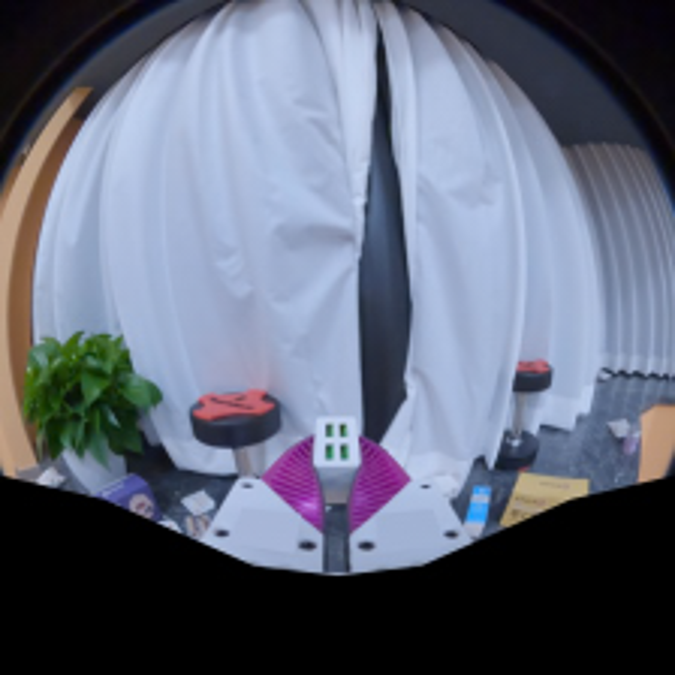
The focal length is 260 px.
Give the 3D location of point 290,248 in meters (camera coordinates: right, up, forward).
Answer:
(-0.066, 0.123, 0.353)

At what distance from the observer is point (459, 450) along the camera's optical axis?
0.43 metres

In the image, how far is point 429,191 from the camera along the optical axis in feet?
1.25

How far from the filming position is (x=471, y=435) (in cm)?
41.9

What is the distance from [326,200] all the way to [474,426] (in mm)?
460

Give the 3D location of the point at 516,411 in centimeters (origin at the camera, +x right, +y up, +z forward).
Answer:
(46.5, -19.5, 54.8)

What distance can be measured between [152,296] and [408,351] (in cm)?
48.9

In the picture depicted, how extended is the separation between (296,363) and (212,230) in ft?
0.82

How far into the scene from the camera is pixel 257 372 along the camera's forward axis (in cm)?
45.5

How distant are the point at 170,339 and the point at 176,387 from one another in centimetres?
10.2

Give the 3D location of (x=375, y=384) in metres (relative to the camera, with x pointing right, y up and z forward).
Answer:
(0.064, -0.082, 0.449)

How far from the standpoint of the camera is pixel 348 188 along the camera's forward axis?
384 millimetres

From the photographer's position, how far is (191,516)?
0.40m

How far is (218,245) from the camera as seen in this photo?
1.191 feet

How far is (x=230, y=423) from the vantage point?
35.2 cm

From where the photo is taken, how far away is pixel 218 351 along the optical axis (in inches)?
17.67

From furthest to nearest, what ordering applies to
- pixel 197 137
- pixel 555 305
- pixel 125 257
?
pixel 555 305
pixel 125 257
pixel 197 137

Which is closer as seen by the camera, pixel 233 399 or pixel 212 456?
pixel 233 399

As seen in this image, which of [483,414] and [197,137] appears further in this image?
[483,414]

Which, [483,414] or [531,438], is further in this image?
[531,438]

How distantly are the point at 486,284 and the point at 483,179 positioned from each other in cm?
19.8

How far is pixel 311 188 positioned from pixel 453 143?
27.9 cm

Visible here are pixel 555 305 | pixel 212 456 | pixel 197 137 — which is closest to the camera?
pixel 197 137
